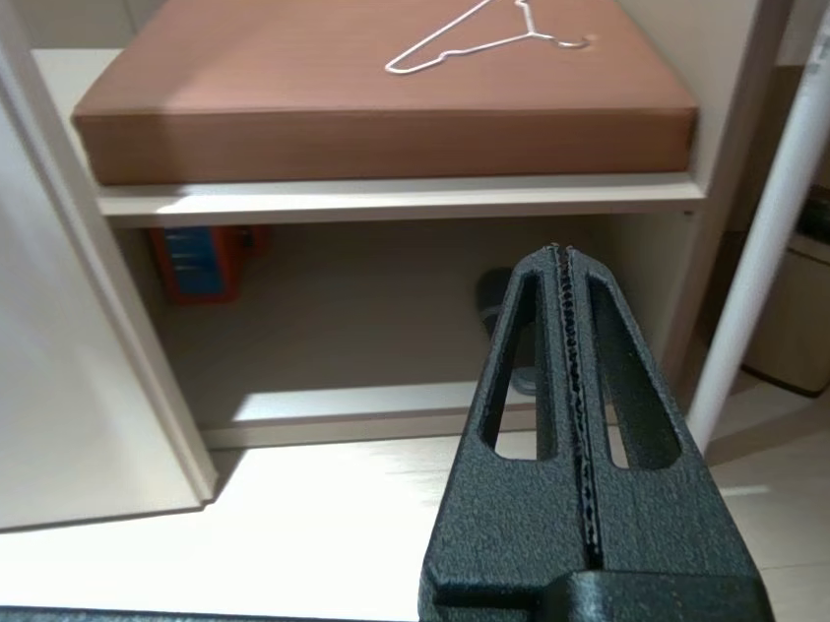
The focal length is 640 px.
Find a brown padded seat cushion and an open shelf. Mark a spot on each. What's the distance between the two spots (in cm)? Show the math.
Brown padded seat cushion: at (308, 76), depth ≈ 72.8 cm
Open shelf: at (397, 197), depth ≈ 72.2 cm
Gap across the image ≈ 17.4 cm
Depth gap = 72.8 - 72.2 = 0.6 cm
Total distance = √(gap across the image² + depth gap²) = √(17.4² + 0.6²) = 17.4 cm
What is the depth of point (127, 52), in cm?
77.0
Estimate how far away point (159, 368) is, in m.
0.731
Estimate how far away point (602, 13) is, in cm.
94.7
